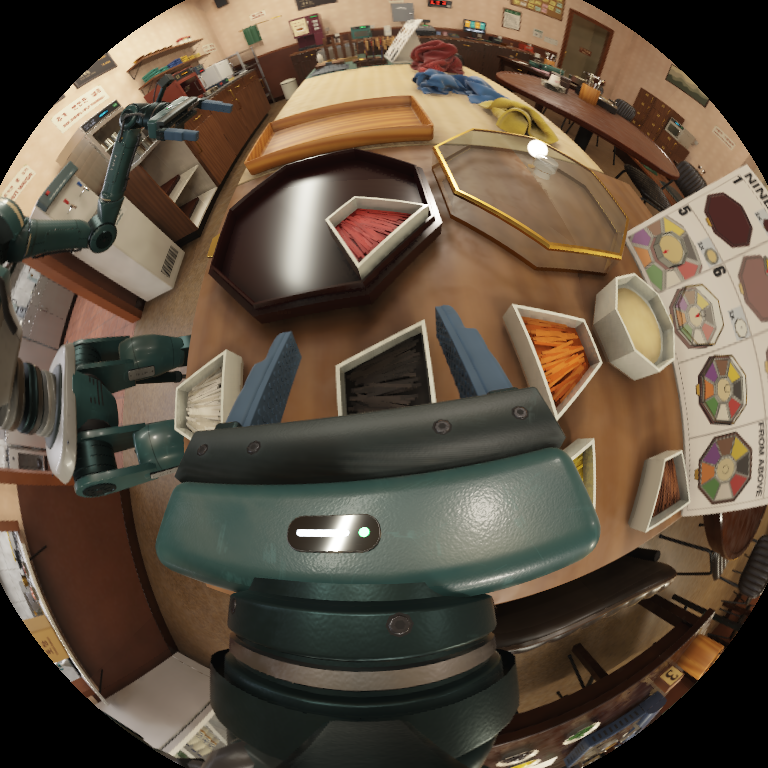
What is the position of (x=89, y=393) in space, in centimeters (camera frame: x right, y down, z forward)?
(-58.0, 1.9, 27.3)

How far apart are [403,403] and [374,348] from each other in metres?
0.048

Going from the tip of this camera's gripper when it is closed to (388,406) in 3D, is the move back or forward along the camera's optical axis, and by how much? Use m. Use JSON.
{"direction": "forward", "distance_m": 0.052}

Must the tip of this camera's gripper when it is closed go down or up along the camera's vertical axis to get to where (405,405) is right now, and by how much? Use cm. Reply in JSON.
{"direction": "down", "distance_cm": 4.7}

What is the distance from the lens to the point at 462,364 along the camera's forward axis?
10.0cm

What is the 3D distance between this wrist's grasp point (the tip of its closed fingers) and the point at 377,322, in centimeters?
9.4

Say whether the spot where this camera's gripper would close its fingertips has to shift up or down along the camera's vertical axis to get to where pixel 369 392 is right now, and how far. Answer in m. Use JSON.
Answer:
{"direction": "down", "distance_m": 0.037}

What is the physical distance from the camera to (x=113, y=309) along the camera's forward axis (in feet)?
3.575

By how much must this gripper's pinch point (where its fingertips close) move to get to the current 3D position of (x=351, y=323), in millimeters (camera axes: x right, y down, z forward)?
(-19, -27, 92)

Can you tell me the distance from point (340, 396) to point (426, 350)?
0.073m

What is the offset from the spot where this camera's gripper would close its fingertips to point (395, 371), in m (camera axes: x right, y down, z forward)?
(0.021, 0.020, 0.056)

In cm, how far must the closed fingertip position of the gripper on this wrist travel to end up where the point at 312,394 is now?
10.5

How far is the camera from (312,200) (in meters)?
0.272

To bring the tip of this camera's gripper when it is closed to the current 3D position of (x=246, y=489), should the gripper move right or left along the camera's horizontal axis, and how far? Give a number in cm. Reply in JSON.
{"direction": "left", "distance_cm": 2.2}

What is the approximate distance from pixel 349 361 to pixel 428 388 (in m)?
0.065

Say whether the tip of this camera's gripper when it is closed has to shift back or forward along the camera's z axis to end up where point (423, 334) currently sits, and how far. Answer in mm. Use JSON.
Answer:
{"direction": "forward", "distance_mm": 47}

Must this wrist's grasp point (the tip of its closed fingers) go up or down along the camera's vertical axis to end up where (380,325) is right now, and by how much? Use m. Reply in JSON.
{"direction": "up", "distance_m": 0.024}

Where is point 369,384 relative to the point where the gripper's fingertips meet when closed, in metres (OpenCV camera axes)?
(0.000, 0.031, 0.055)

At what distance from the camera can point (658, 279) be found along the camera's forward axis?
0.640 ft

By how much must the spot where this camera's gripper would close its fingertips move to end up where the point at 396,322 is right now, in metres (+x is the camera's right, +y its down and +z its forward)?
(0.023, -0.027, 0.088)
